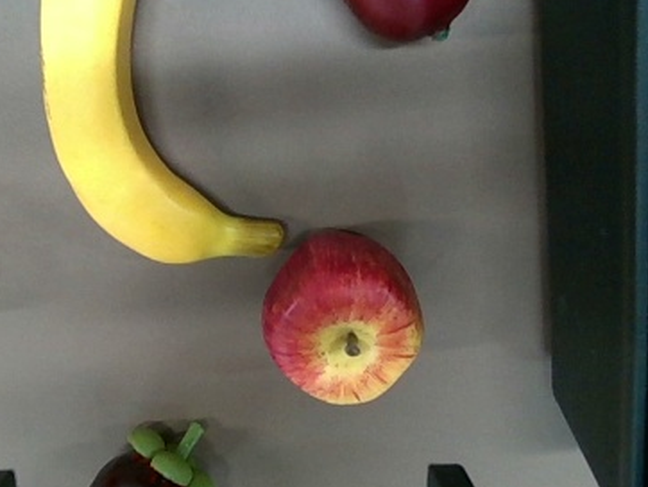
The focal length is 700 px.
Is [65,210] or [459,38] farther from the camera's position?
[65,210]

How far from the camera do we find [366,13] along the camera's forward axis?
0.858 feet

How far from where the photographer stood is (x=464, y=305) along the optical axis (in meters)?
0.356

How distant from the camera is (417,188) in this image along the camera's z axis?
1.081 feet

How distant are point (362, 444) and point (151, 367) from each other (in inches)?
4.85

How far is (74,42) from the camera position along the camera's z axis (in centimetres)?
25.7

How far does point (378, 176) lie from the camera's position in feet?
1.069

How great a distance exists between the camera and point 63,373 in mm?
359

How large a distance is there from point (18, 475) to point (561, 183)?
0.326m

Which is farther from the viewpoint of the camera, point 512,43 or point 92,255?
point 92,255

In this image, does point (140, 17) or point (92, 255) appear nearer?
point (140, 17)

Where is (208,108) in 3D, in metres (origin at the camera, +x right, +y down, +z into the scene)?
(-0.052, -0.061, 0.308)

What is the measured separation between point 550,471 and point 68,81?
0.327 m

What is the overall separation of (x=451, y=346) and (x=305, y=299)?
112 mm

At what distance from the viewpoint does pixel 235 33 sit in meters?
0.296

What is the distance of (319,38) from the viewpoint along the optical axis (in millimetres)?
299

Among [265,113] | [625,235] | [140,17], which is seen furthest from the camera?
[265,113]

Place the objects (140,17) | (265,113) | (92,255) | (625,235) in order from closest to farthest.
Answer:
(625,235) < (140,17) < (265,113) < (92,255)

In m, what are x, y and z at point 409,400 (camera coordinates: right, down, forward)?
(0.044, 0.083, 0.378)

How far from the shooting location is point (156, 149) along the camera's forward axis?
31.4 cm

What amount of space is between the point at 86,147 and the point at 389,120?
133 mm

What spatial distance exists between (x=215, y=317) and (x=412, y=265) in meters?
0.102

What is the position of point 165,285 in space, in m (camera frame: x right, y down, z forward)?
(-0.079, 0.021, 0.342)
